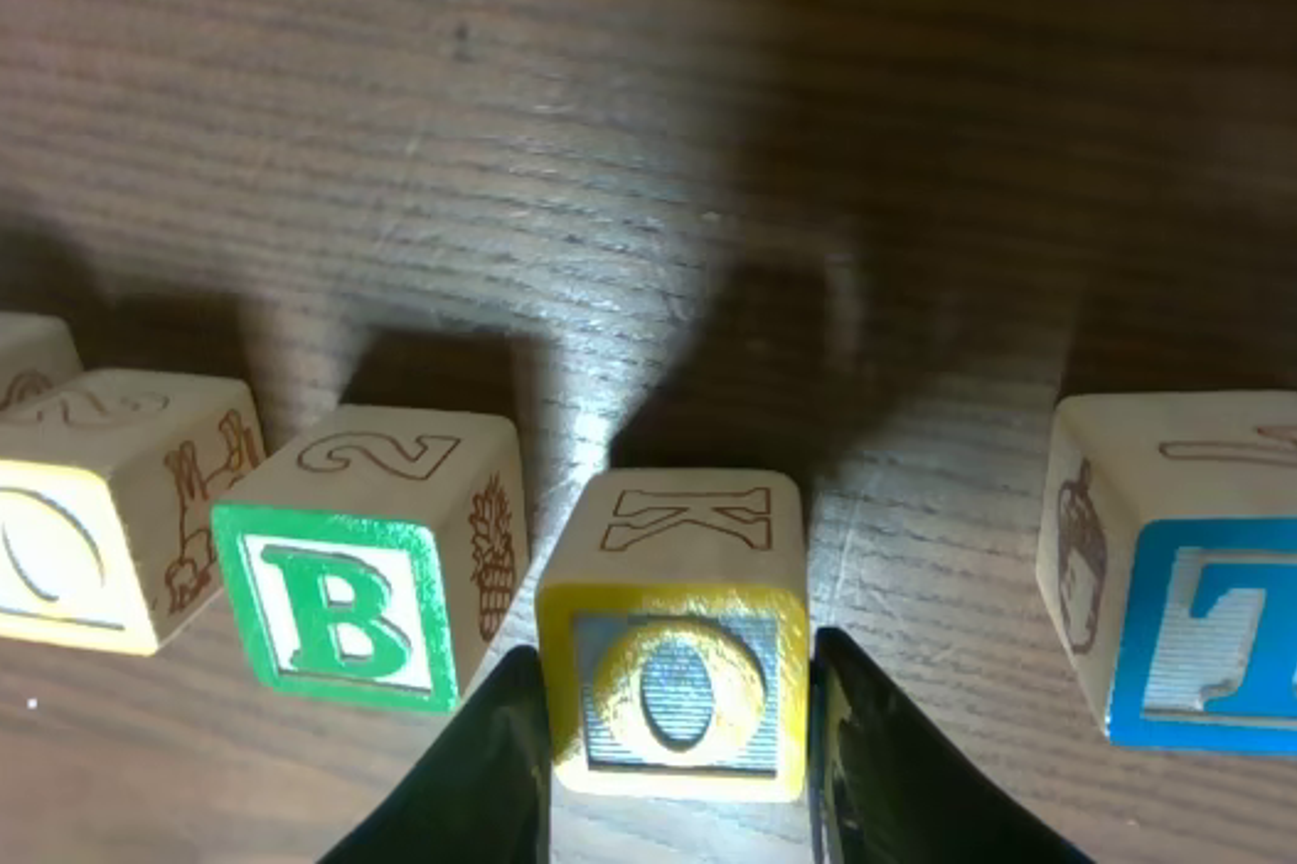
- Poking the green block at x=331, y=572 so it drifts away from the yellow-faced cube at x=675, y=582: right or left side, as the camera sees it?
- right
- If this photo were printed on thin paper and viewed through the back against a light, would the yellow-faced cube at x=675, y=582 appear to the left or right of the green block at x=331, y=572?
- left
